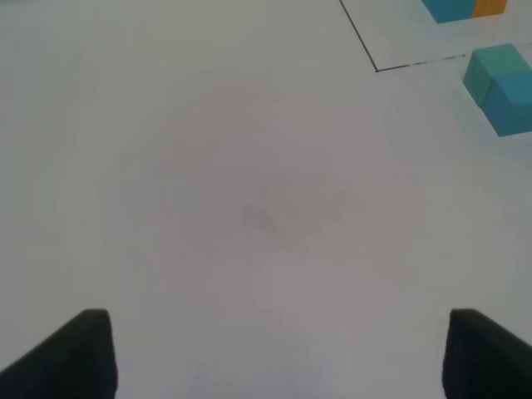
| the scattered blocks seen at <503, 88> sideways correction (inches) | 8.2 to the right |
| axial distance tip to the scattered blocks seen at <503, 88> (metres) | 0.360 |
